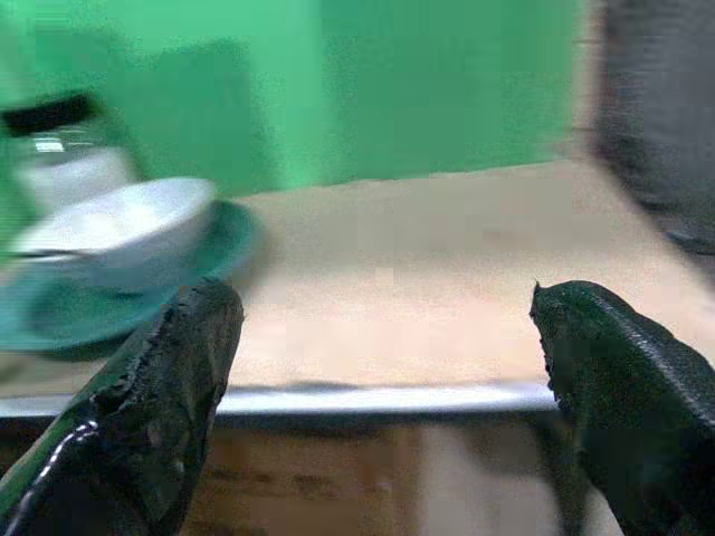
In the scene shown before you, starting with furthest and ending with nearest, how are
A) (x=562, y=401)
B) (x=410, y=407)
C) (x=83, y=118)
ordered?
(x=83, y=118) → (x=410, y=407) → (x=562, y=401)

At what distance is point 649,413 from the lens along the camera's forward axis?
65mm

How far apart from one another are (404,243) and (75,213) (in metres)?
0.303

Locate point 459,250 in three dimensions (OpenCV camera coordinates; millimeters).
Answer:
(83, -10, 368)

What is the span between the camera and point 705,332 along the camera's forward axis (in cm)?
25.6

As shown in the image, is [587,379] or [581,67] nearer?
[587,379]

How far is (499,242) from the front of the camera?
1.209 feet

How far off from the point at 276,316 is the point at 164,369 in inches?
10.49

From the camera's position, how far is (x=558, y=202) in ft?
1.340

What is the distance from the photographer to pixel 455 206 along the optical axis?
436 millimetres

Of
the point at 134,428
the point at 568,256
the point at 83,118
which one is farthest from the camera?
the point at 83,118

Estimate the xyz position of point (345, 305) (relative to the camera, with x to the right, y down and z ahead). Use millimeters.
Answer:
(-9, 31, 328)

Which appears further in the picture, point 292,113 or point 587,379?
point 292,113

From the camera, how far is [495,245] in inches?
14.43

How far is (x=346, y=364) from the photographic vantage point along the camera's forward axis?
10.97 inches

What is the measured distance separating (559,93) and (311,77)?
0.249 metres

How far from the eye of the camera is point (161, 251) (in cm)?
33.9

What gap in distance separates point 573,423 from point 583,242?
11.88 inches

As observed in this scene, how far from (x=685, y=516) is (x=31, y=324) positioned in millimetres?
413

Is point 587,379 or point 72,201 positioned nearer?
point 587,379

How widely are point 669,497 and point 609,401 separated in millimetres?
15

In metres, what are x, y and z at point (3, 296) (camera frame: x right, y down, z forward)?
(-0.292, 0.028, 0.373)

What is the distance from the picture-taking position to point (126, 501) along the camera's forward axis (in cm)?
6.0
